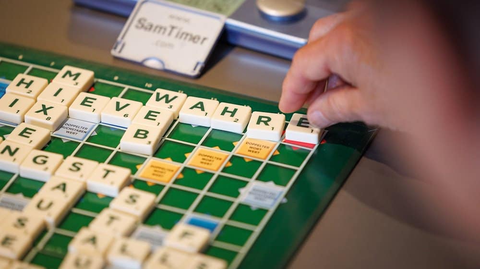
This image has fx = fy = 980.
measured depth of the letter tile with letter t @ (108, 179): 0.446 metres
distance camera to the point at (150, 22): 0.558 metres
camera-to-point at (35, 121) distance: 0.486 metres
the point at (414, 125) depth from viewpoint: 0.434 metres
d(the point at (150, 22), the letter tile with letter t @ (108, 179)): 0.140 metres
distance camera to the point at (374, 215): 0.446 metres
